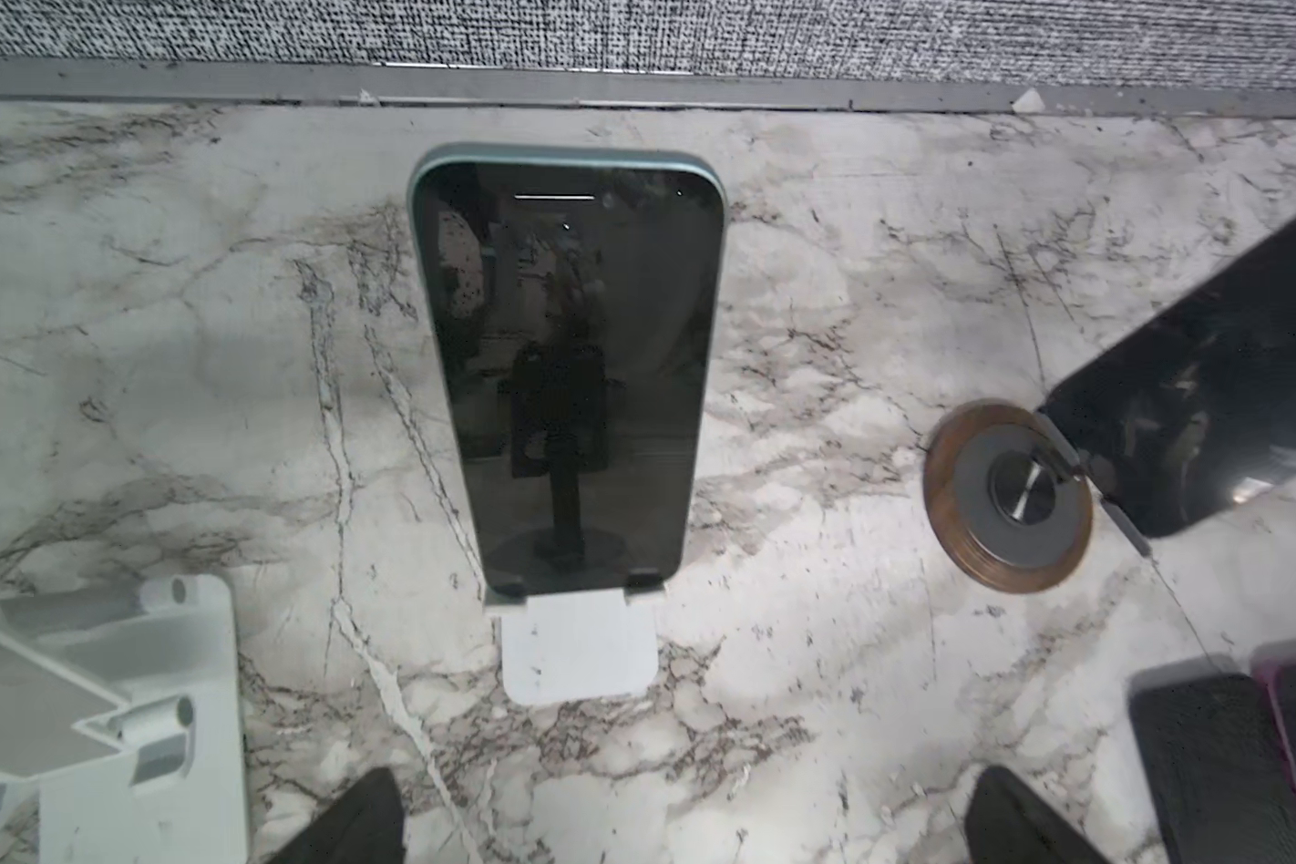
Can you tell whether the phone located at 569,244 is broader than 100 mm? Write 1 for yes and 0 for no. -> 0
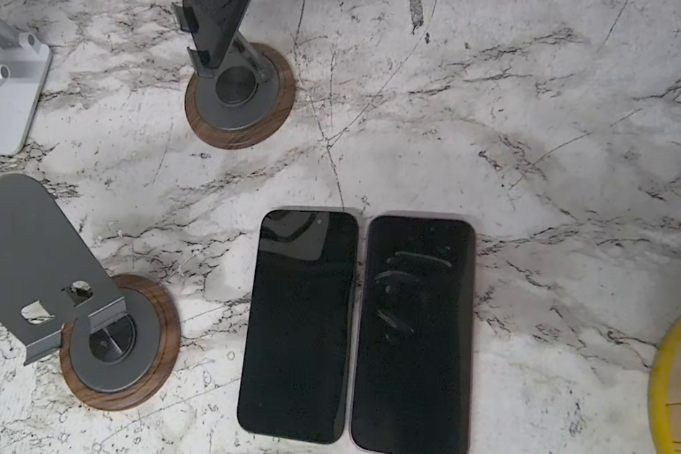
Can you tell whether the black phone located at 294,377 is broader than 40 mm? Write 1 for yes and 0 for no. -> 1
